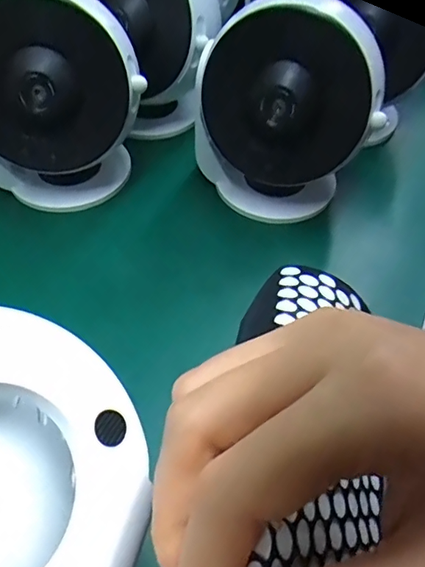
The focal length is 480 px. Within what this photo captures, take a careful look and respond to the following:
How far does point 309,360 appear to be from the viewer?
10.6cm

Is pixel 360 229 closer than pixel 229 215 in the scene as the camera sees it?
No

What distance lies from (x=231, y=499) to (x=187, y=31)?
30.4 cm

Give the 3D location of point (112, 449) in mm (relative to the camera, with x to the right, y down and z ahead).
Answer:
(-27, 45, 134)

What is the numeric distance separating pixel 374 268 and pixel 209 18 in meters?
0.323

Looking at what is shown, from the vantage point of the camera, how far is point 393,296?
55.7cm

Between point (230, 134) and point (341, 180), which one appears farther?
point (341, 180)

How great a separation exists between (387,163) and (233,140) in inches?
6.75

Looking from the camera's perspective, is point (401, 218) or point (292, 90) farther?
point (401, 218)

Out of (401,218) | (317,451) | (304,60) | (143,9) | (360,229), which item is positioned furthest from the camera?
(360,229)

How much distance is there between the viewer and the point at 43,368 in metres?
0.128

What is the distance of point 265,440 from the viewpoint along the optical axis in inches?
3.84

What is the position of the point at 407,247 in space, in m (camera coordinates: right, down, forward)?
(0.194, -0.036, 0.477)

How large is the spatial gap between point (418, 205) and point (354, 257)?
128 millimetres

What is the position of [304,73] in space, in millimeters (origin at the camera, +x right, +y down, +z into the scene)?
(50, -114, 259)

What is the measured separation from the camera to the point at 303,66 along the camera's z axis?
259 millimetres

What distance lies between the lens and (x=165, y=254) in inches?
14.26

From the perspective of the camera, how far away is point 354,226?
0.500 m

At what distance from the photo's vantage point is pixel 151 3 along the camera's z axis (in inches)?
12.48

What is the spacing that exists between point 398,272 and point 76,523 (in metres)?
0.468

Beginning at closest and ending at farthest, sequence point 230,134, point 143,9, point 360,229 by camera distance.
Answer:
point 230,134 → point 143,9 → point 360,229

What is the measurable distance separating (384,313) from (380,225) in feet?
0.509

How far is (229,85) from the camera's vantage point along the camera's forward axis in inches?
10.80
